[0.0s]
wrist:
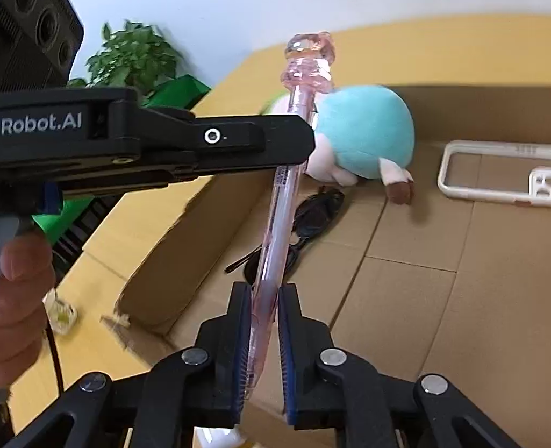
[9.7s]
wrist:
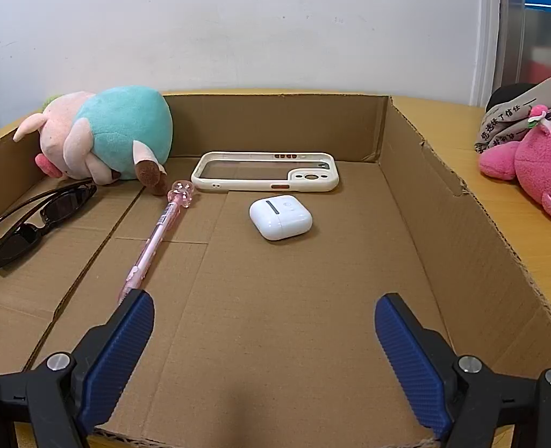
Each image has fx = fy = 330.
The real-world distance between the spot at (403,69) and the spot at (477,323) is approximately 32 inches.
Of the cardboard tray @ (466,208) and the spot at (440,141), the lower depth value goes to the cardboard tray @ (466,208).
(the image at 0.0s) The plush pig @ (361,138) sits 11 inches from the camera.
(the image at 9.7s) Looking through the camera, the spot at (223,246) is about 10 inches away.
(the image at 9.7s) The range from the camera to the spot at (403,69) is 30 inches.
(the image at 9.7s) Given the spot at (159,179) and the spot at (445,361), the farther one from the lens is the spot at (159,179).
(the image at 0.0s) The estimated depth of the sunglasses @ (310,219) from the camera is 14 inches.
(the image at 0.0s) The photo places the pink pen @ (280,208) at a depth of 5 inches.
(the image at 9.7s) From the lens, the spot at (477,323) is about 6 inches away.
